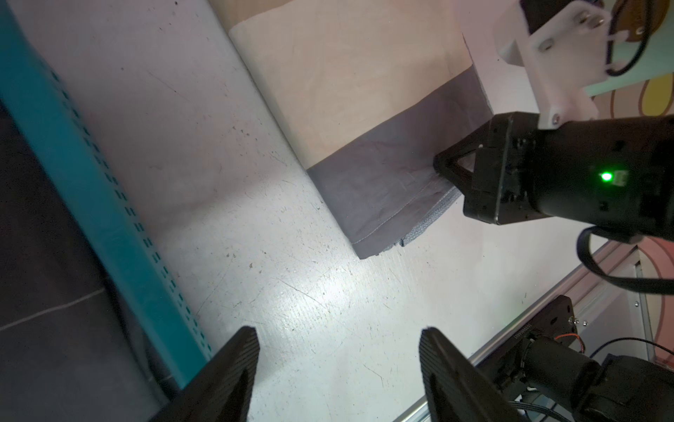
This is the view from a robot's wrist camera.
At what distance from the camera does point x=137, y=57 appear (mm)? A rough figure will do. 169 mm
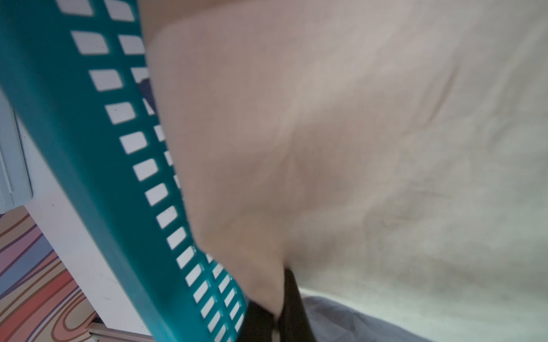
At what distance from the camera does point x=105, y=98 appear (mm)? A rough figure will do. 69 mm
